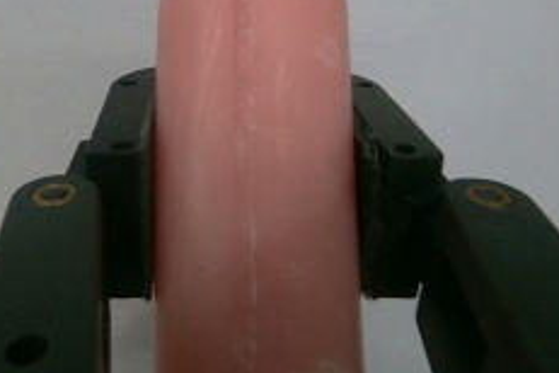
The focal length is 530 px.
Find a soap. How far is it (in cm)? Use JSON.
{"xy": [255, 228], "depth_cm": 7.3}
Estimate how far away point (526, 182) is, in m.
0.149
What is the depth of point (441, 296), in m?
0.074
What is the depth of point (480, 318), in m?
0.061
